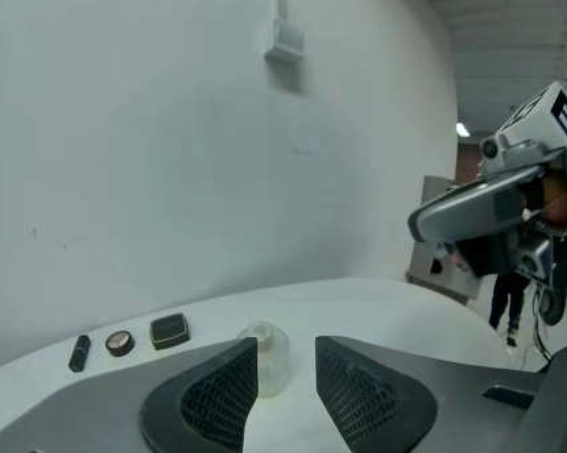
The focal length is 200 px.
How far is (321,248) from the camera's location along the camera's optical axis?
611 mm

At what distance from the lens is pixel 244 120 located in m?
0.397

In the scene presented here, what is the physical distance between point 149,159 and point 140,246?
16.3 cm

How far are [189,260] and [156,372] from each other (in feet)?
1.181

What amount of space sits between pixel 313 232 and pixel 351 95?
45.4 cm

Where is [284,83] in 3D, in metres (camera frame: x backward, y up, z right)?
(-0.428, 0.345, 0.002)

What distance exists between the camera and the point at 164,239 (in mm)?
352

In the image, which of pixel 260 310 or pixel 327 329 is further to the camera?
pixel 260 310

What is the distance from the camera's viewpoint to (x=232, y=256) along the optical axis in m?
0.445

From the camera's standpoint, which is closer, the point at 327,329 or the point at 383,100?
the point at 327,329

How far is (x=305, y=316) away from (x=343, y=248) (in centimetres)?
37.1

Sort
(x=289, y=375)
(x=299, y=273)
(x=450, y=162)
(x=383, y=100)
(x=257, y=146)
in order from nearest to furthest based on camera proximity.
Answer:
(x=289, y=375) < (x=257, y=146) < (x=299, y=273) < (x=383, y=100) < (x=450, y=162)

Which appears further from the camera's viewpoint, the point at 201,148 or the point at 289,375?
the point at 201,148

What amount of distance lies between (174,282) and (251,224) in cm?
21.2

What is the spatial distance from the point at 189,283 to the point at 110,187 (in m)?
0.247

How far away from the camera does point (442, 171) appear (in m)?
1.266

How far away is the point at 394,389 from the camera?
0.147 ft

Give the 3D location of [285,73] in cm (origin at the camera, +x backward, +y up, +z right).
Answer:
(-42.2, 37.3, 0.6)

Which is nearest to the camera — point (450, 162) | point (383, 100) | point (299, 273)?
point (299, 273)

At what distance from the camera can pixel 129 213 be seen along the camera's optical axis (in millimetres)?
308

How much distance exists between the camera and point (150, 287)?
349mm

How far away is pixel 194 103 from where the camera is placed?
13.12 inches

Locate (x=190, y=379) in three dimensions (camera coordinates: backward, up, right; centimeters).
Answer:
(-5.8, -5.7, -3.5)
